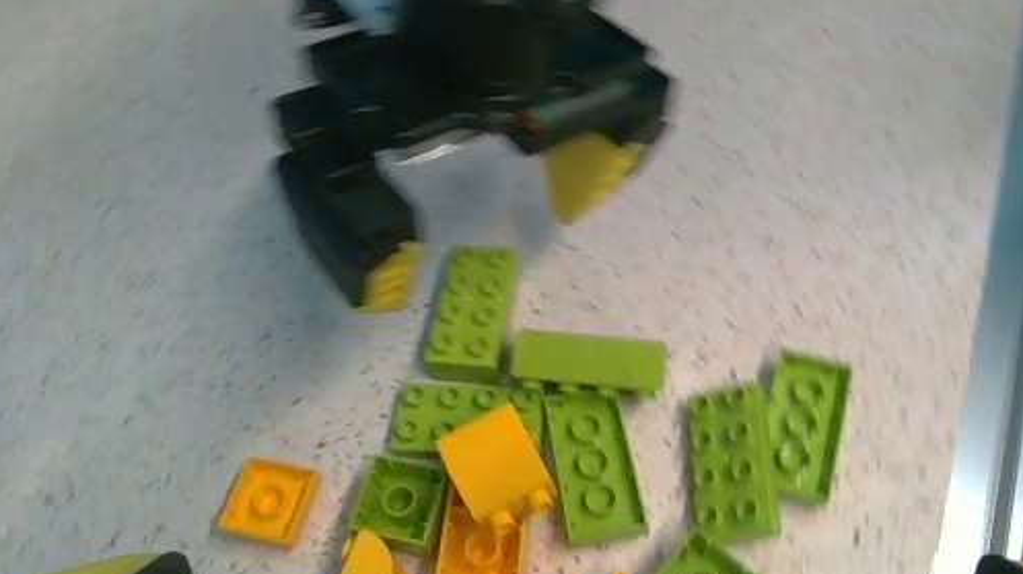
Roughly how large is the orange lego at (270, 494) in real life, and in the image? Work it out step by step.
Actual size ≈ 3.1 cm
Endpoints: (259, 539), (279, 463)
Size in pixels = √((279 − 259)² + (539 − 463)²) = 79 px
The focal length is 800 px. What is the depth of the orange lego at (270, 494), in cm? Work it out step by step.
Distance from the camera = focal length × actual size / size in pixels = 800 × 3.1 / 79 = 31.4 cm
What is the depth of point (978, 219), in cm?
40.1
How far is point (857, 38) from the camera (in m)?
0.480
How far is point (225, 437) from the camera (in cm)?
35.5
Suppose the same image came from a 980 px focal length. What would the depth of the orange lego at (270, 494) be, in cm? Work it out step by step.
Distance from the camera = focal length × actual size / size in pixels = 980 × 3.1 / 79 = 38.5 cm
